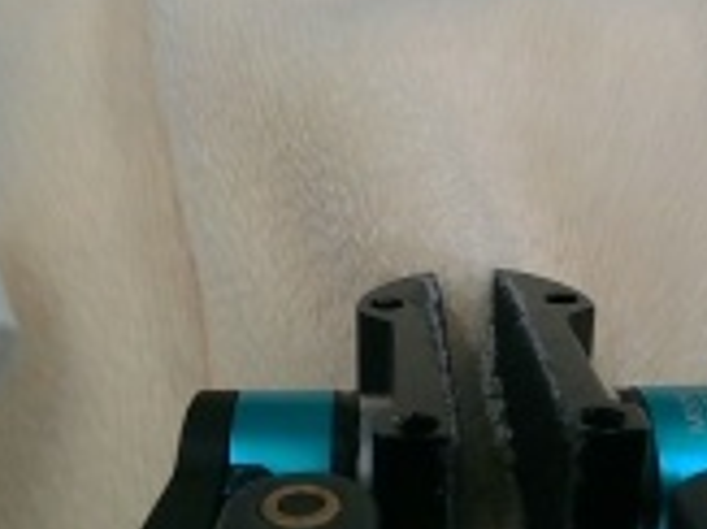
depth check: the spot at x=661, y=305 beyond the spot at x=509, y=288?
Yes

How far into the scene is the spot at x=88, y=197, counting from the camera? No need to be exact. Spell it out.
Seventeen centimetres

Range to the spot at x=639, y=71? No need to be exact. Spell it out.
Seventeen centimetres

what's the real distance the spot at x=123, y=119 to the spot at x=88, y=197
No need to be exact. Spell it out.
Two centimetres

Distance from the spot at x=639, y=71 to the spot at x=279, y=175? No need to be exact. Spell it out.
Seven centimetres

